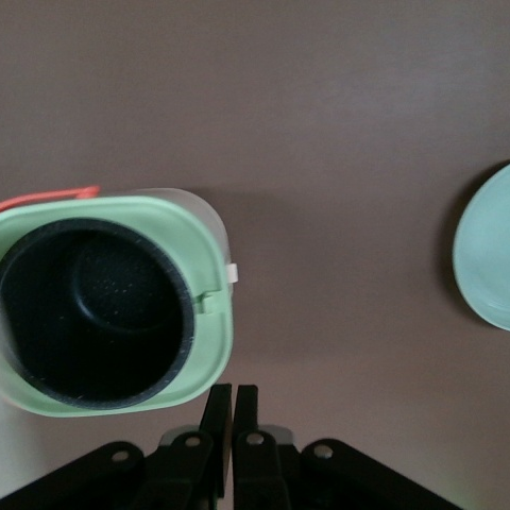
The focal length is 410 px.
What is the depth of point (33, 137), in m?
0.41
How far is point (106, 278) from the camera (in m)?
0.36
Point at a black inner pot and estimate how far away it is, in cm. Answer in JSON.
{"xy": [95, 303], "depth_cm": 37.0}
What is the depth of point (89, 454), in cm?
10.2
